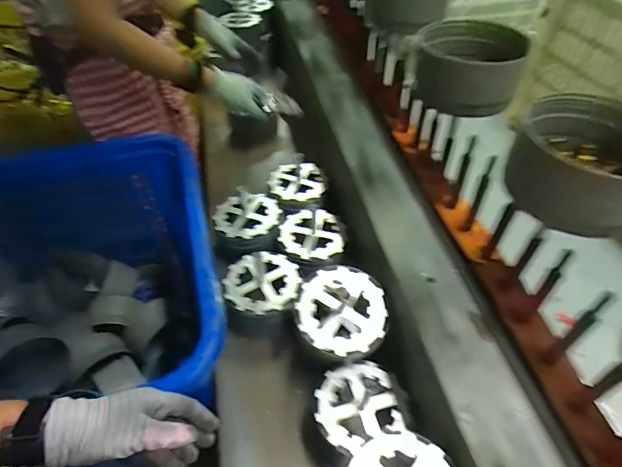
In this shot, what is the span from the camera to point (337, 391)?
574mm

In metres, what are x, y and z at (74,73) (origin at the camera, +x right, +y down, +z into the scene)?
(-0.529, -0.357, 0.923)

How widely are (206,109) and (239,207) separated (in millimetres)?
345

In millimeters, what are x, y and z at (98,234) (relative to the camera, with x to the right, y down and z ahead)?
(-542, 2, 1053)

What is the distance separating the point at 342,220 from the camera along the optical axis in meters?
0.79

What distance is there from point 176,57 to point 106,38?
20.0 centimetres

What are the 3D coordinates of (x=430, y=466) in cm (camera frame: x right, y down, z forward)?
(12.7, 24.9, 44.2)

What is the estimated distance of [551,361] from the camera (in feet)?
1.51

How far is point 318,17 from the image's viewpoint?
1.32 metres

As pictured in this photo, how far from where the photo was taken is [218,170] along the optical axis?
45.23 inches

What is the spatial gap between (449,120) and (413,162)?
0.17 metres

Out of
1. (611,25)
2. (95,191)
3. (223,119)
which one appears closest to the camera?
(611,25)

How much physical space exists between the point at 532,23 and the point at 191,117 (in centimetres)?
95.2

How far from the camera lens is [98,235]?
3.457ft

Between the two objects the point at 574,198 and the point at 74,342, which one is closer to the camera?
the point at 574,198

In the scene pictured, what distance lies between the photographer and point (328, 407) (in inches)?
21.93

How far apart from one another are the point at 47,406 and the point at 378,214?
1.606 feet

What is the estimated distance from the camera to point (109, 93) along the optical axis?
93.6cm

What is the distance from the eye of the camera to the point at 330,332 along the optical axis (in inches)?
23.04

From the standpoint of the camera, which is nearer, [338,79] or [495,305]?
[495,305]

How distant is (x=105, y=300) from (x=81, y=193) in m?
0.27

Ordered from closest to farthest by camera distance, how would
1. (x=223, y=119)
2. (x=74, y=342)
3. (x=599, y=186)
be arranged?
(x=599, y=186)
(x=74, y=342)
(x=223, y=119)

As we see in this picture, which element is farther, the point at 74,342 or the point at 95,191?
the point at 95,191
